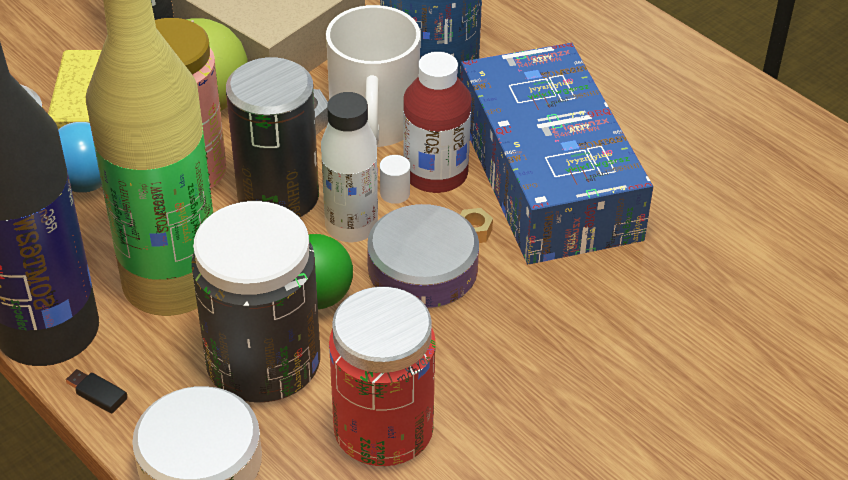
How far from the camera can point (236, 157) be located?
117.2cm

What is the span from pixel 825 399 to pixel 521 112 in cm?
32.6

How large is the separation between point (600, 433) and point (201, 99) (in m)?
0.394

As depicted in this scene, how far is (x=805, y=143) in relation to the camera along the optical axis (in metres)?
1.280

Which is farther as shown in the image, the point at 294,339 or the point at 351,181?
the point at 351,181

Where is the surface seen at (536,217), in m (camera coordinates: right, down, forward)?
(0.085, -0.017, 1.141)

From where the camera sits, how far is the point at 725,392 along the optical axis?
1092 mm

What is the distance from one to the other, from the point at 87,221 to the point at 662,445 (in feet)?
1.596

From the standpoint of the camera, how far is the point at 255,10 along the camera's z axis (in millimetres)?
1312

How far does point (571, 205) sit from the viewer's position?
114.3cm

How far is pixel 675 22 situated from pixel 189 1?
0.443 metres

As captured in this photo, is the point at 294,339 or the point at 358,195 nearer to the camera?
the point at 294,339

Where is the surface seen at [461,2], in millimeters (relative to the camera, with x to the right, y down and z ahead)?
(31, -196, 1250)

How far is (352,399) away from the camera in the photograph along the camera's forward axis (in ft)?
3.257

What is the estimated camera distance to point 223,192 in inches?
48.49

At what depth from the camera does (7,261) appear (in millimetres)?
1023

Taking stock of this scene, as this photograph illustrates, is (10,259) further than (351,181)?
No
